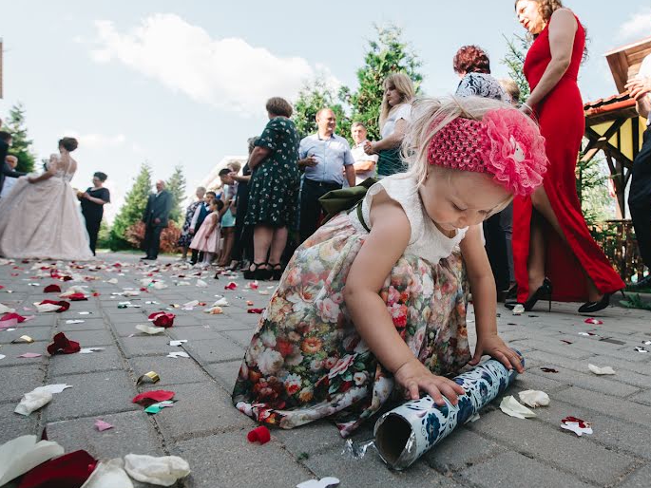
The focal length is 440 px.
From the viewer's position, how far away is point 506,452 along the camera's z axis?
1.11 m

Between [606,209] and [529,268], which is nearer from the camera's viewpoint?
[529,268]

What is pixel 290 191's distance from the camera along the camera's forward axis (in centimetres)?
582

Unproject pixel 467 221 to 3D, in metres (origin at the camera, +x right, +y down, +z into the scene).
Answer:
(0.45, -0.07, 1.34)

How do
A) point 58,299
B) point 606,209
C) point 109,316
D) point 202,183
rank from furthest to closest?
point 202,183, point 606,209, point 58,299, point 109,316

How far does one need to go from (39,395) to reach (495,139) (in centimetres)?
158

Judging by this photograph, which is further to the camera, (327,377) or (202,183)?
(202,183)

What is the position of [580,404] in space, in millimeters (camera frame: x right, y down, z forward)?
(904, 571, 1467)

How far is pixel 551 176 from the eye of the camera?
3391mm

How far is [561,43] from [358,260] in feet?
9.88

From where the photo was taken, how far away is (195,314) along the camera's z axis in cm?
321

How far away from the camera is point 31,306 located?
3295 millimetres

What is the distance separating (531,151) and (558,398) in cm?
92

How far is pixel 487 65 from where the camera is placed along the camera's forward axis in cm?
380

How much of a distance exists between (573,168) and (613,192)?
7.13m

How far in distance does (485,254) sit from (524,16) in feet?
9.38

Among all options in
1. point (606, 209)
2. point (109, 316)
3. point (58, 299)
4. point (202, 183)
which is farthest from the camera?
point (202, 183)

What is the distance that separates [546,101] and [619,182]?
714 centimetres

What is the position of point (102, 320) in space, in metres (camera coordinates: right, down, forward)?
(-1.37, 0.48, 2.83)

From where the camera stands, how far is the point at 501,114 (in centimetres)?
127

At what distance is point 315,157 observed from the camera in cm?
579

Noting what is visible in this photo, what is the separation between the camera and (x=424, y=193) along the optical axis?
1.38m

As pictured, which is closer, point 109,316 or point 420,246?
point 420,246
